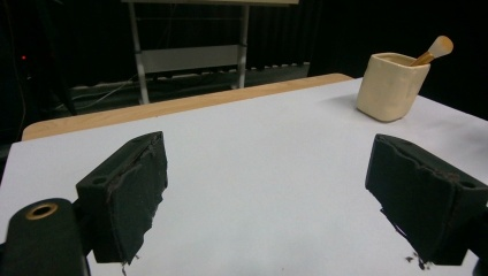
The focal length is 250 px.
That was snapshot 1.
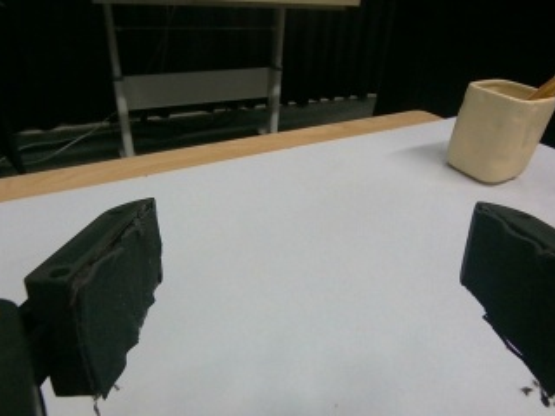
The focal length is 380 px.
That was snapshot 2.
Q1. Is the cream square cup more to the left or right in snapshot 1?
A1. right

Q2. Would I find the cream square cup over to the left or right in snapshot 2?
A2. right

